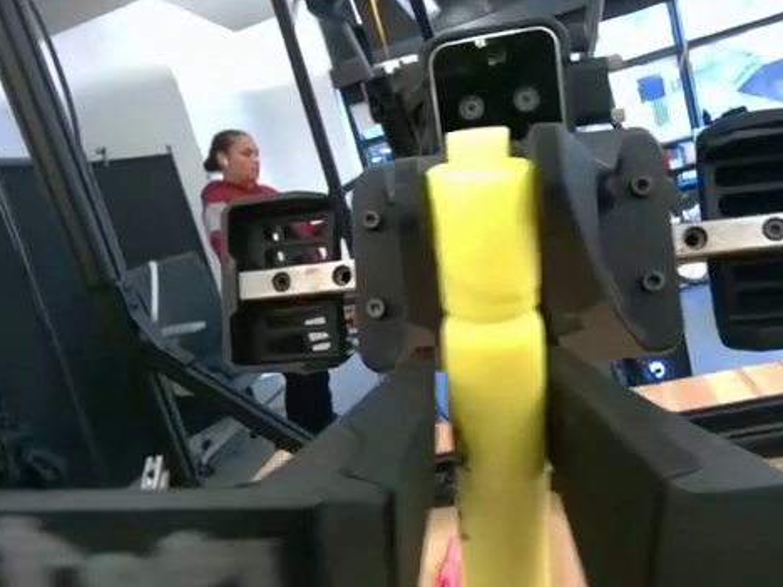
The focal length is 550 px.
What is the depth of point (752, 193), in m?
0.154
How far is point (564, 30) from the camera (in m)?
0.173
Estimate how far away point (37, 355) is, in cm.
232.0
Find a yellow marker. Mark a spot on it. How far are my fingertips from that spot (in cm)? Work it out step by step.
Where the fingertips would meet: pixel (498, 374), depth ≈ 10.9 cm
Yellow marker: pixel (479, 186), depth ≈ 7.9 cm
Forward = object depth − fingertip depth = 7.9 − 10.9 = -3.0 cm
Right of the fingertips ≈ -0.6 cm
Down from the fingertips ≈ -3.2 cm
Distance = √(forward² + right² + down²) = √((-3.0)² + (-0.6)² + (-3.2)²) = 4.4 cm
